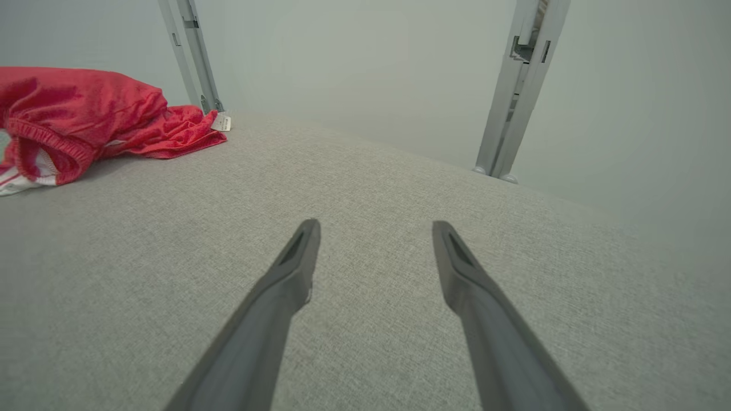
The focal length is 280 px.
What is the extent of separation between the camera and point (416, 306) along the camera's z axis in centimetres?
18.8

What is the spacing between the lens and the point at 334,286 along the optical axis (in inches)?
7.93

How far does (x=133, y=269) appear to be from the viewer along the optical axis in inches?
8.64

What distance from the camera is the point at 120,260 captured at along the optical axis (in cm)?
22.7

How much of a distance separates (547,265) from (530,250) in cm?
1.9

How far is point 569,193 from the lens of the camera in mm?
561

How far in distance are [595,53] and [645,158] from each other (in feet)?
0.652

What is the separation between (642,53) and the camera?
0.410 metres

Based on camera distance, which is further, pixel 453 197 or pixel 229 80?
pixel 229 80

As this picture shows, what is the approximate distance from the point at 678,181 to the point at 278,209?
64.4cm

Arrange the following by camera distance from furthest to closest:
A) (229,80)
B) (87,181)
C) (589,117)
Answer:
1. (229,80)
2. (589,117)
3. (87,181)

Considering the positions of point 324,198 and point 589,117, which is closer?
point 324,198

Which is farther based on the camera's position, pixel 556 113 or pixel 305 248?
pixel 556 113

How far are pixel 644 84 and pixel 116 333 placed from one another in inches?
27.90

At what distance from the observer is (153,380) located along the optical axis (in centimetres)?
15.7

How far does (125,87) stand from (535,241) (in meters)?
0.522

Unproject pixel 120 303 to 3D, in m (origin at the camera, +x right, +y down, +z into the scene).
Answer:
(-0.176, 0.072, 0.196)

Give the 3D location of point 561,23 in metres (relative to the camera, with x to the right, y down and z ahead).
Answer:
(0.322, -0.298, 0.448)

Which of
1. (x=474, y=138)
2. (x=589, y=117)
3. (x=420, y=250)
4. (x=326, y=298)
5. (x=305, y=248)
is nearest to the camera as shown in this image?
(x=305, y=248)

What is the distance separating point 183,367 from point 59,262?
0.175 meters

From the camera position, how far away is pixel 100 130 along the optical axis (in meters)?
0.321

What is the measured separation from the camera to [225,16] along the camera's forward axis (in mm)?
836

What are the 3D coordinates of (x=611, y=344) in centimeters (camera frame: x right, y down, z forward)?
(15.4, 8.8, 16.9)
